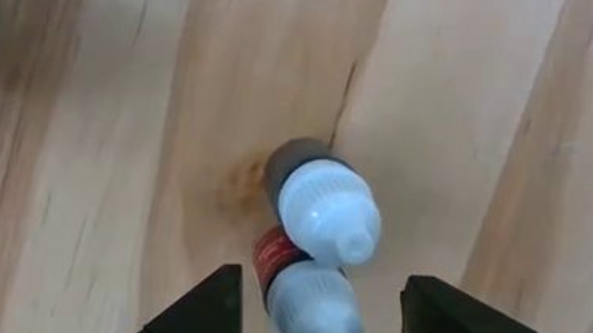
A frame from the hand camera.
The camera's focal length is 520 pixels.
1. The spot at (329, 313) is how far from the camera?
Around 9.2 cm.
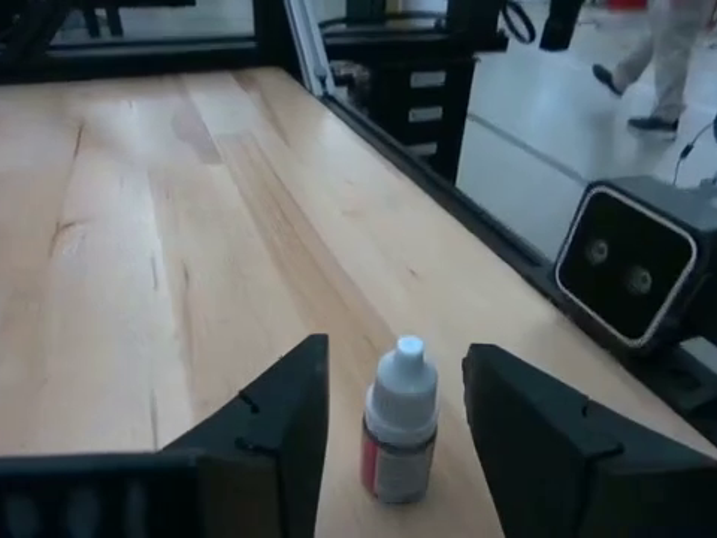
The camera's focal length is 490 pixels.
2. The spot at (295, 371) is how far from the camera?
Around 8.3 cm.
